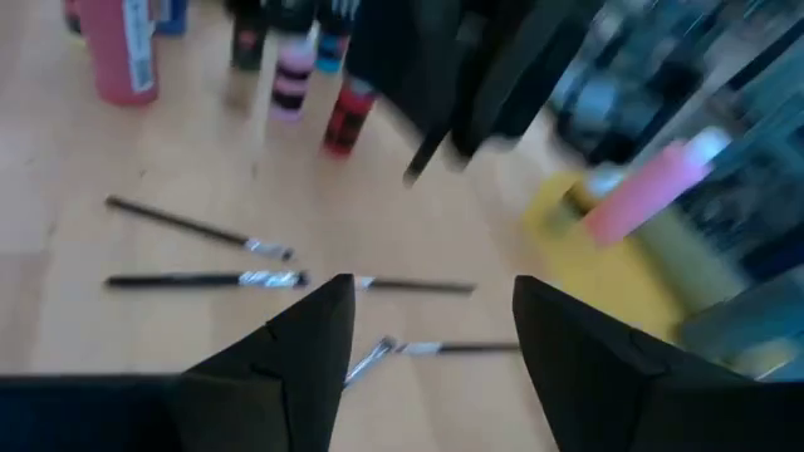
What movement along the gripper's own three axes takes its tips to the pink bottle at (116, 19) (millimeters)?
Looks like 224 millimeters to the left, 92 millimeters up and 241 millimeters forward.
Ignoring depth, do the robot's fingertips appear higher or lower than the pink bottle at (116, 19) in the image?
The robot's fingertips are lower in the image.
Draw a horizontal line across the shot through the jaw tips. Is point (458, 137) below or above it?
Point (458, 137) appears above the jaw tips in the shot.
